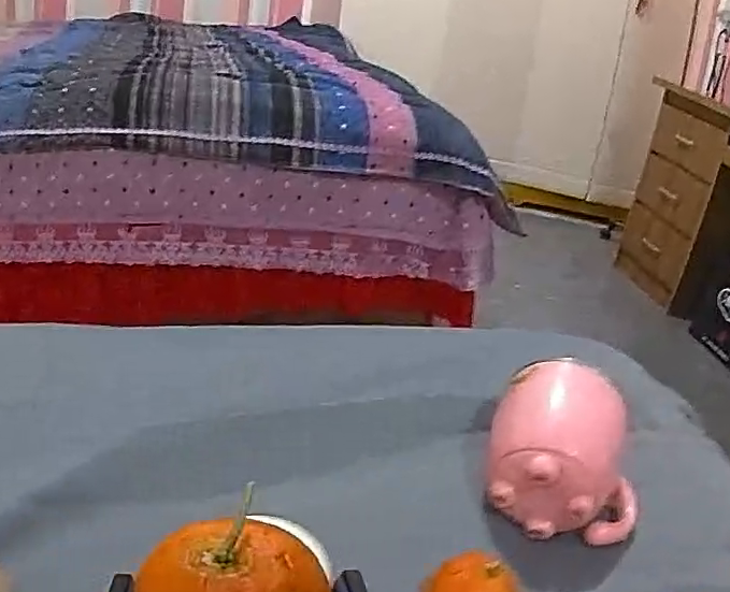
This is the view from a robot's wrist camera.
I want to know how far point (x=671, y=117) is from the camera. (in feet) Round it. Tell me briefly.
Depth: 7 ft.
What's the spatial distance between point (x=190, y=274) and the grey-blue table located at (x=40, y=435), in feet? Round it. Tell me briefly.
Straight line: 3 ft.
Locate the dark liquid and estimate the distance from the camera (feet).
I can't find the dark liquid in this picture.
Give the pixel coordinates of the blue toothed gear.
This photo doesn't show any blue toothed gear.
